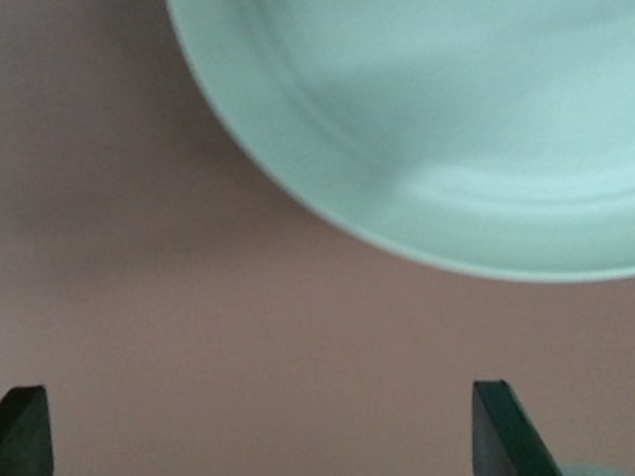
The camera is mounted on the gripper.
### From the tips of the fingers, how far is it to the pale green plate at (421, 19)?
12.5 cm

